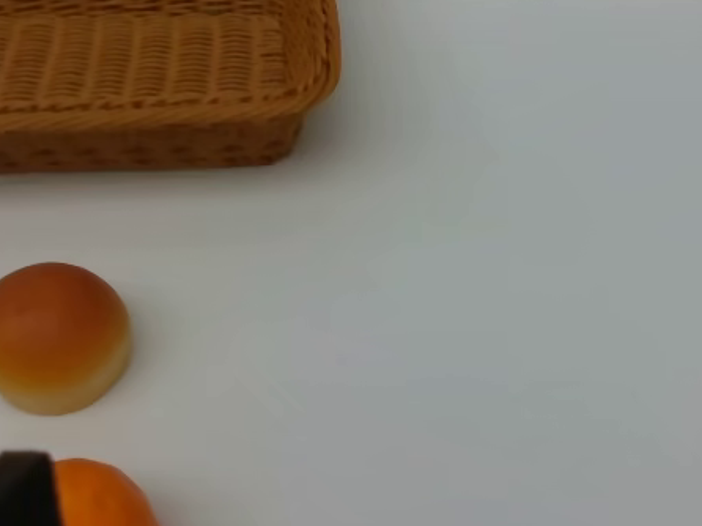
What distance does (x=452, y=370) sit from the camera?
44.4 centimetres

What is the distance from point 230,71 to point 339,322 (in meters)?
0.20

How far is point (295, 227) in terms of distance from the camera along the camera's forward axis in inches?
20.06

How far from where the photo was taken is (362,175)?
53.4cm

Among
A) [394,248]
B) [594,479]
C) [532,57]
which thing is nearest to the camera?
[594,479]

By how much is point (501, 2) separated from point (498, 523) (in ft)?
1.25

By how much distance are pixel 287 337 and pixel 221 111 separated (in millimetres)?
120

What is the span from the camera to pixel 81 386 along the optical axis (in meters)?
0.43

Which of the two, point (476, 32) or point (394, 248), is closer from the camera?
point (394, 248)

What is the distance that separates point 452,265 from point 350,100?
0.478ft

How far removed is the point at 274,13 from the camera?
61.5 cm

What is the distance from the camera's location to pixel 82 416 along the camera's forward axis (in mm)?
437

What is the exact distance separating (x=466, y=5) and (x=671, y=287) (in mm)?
264

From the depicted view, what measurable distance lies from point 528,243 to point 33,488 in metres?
0.41

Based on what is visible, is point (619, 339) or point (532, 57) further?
point (532, 57)

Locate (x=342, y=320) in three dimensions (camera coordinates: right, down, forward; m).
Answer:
(-0.004, 0.028, 0.466)

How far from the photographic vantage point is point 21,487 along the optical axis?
0.344 feet

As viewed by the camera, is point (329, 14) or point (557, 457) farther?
point (329, 14)

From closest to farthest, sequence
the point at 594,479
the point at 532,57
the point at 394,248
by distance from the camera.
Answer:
the point at 594,479
the point at 394,248
the point at 532,57

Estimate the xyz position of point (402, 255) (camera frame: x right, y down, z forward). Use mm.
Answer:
(27, -4, 492)

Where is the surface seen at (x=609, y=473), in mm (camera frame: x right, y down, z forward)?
(111, 90, 405)

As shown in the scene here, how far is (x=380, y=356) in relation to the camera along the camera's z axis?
0.45 m

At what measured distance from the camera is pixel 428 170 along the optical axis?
1.753 feet
